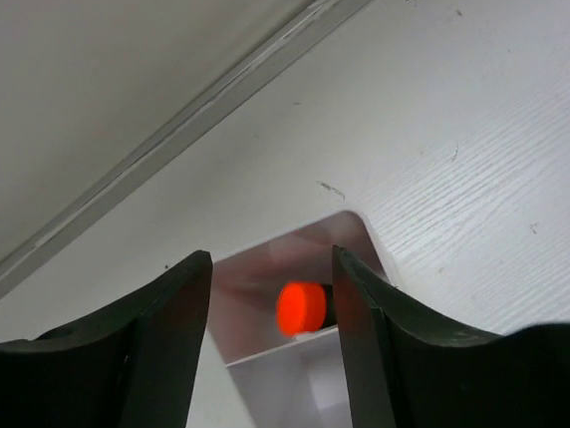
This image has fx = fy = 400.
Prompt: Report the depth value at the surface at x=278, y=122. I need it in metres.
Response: 0.353

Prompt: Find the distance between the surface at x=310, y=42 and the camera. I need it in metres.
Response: 0.362

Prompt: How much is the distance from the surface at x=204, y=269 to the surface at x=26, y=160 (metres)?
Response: 0.296

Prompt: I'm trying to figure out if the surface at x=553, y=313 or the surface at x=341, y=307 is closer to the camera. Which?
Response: surface at x=341, y=307

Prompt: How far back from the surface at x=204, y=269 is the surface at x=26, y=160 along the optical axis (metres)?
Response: 0.205

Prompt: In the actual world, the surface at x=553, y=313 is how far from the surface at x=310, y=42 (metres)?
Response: 0.291

